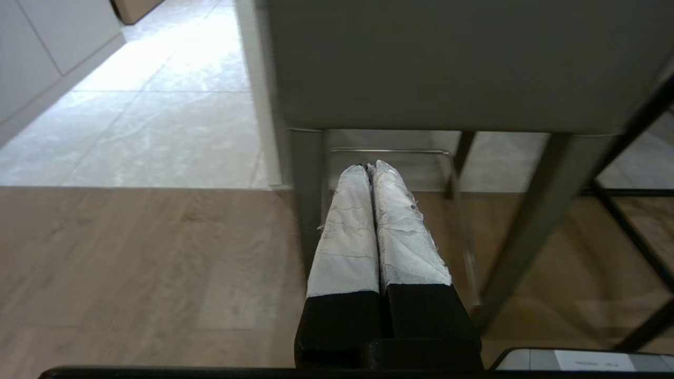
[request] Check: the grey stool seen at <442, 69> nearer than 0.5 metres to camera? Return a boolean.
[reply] True
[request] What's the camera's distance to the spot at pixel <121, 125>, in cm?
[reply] Close to 130 centimetres.
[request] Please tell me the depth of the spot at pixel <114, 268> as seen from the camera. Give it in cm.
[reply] About 86 centimetres from the camera.
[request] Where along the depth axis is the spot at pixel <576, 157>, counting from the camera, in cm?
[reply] Its depth is about 40 centimetres.
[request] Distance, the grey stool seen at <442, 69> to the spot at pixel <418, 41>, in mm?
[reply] They're about 37 millimetres apart.
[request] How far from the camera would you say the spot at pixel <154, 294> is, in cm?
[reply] The spot at pixel <154, 294> sits about 81 centimetres away.
